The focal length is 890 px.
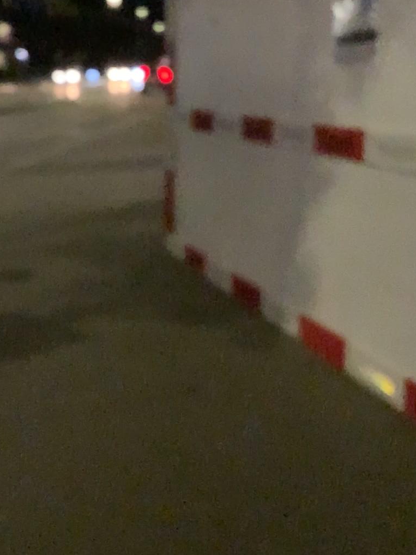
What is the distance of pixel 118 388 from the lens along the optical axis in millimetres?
3960

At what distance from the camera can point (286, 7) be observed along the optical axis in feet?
14.8

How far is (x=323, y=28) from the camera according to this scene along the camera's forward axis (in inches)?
163

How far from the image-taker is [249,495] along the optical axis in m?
3.01

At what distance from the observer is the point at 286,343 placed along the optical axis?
185 inches

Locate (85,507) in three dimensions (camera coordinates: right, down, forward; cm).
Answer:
(-39, 73, 292)

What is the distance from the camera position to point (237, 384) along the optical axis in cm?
403

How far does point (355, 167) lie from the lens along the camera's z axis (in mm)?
3980

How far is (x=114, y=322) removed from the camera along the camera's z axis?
16.2 feet

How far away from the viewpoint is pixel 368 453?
3.32 meters
